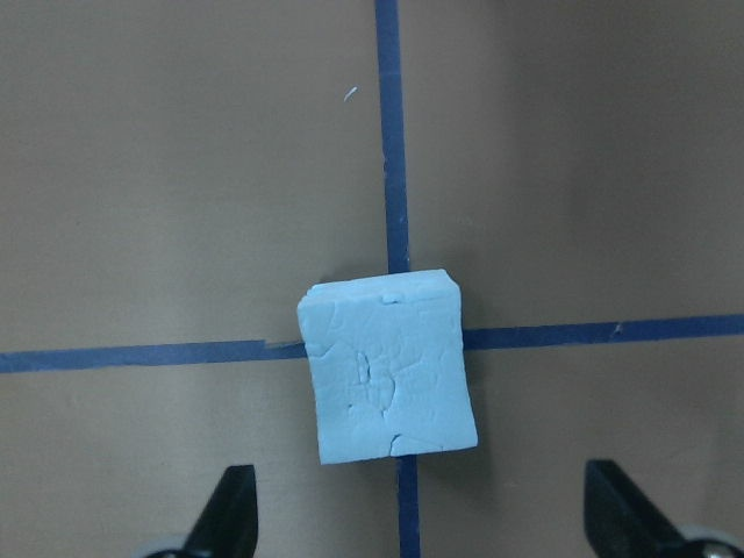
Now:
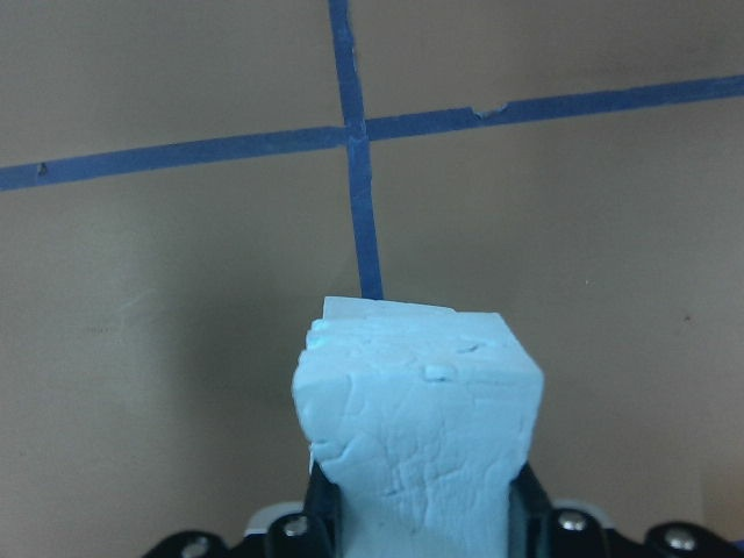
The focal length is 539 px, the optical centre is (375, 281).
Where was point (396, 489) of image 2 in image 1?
moved
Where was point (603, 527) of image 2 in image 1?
on the gripper
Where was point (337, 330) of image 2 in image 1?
moved
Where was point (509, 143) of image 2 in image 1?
out of view
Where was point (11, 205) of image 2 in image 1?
[583, 357]
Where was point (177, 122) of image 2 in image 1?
out of view
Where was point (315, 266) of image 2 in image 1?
out of view
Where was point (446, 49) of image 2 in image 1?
out of view
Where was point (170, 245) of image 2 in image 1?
[721, 406]
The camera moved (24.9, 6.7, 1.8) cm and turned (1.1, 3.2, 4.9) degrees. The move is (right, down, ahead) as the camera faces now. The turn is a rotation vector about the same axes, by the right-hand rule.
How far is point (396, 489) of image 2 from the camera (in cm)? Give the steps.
Match in image 1: it moved, so can't triangulate
Estimated depth ≈ 12.9 cm
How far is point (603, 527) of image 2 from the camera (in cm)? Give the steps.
Match in image 1: it moves with the camera, so can't triangulate
Estimated depth ≈ 10.7 cm
